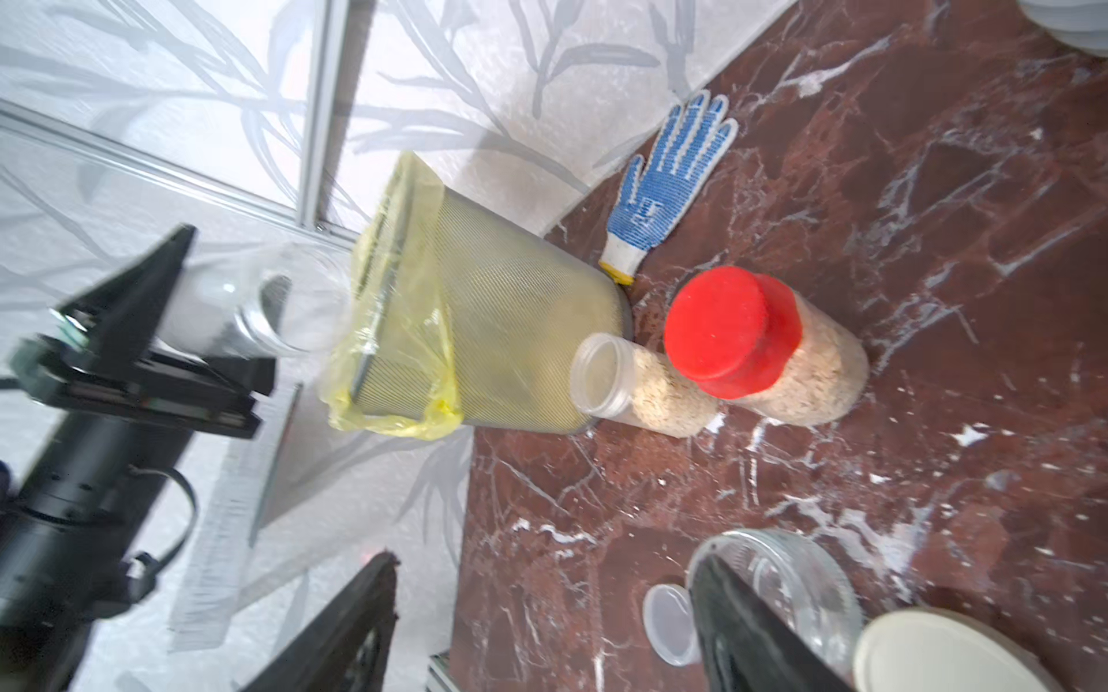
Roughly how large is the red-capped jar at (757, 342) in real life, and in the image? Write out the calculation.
Real size: about 13.0 cm
Opposite edges: (670, 307), (864, 385)
Size in the image = sqrt((864 - 670)^2 + (385 - 307)^2) = 209 px
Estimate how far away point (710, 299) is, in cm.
22.8
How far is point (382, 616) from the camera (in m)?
0.086
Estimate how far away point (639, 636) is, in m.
0.367
